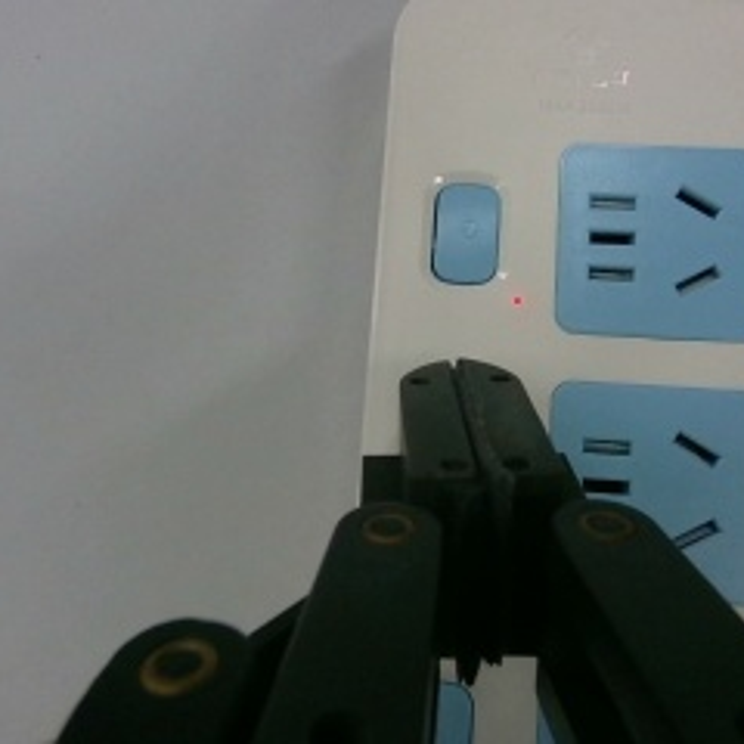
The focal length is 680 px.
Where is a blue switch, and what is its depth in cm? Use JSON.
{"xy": [466, 234], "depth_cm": 12.1}
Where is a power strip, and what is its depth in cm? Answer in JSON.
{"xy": [584, 227], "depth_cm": 11.9}
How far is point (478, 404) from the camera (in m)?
0.088
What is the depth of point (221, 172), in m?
0.157
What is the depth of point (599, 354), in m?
0.115
